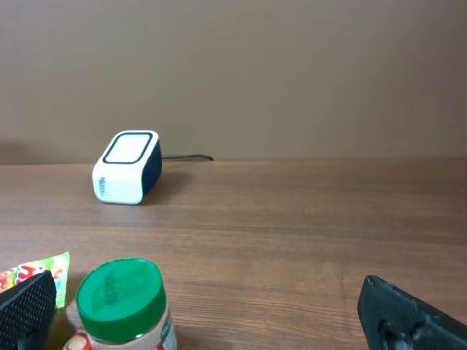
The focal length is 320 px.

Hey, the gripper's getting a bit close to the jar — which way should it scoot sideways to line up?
Left
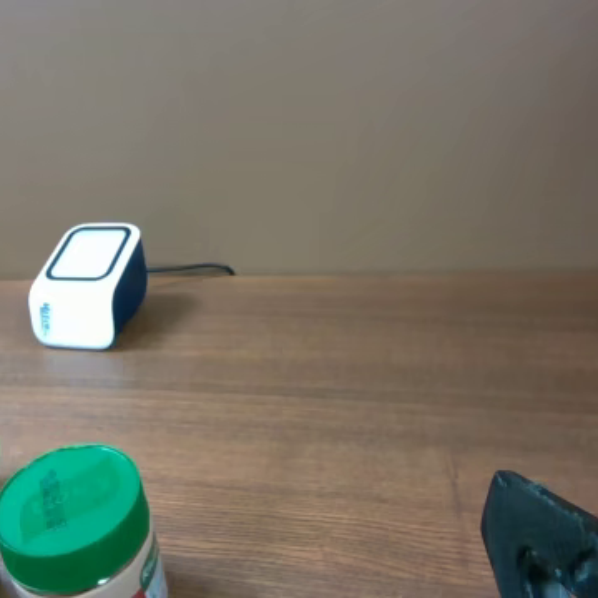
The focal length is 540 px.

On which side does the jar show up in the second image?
Left
